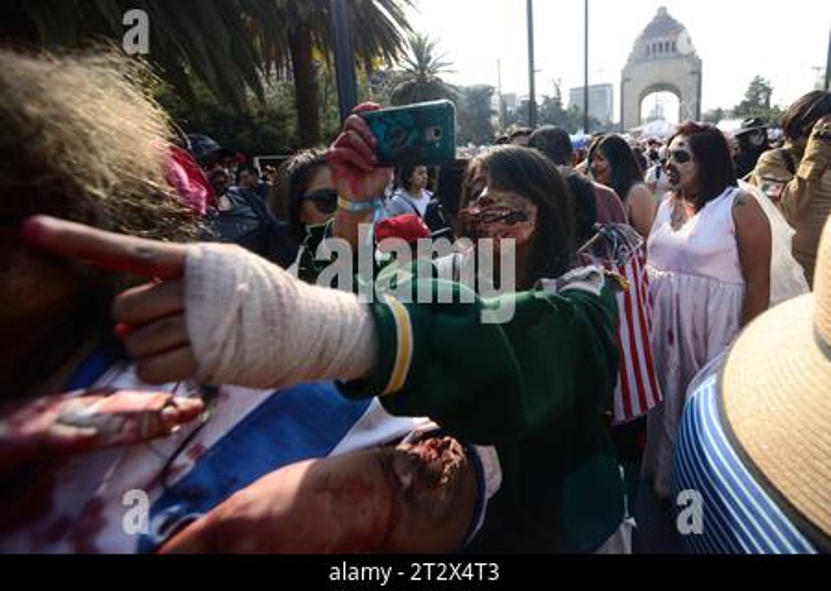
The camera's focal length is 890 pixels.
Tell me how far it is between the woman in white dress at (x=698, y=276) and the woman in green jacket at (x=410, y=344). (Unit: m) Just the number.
2.0
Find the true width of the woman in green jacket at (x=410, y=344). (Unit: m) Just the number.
0.5
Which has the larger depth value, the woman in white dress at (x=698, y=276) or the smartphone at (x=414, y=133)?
woman in white dress
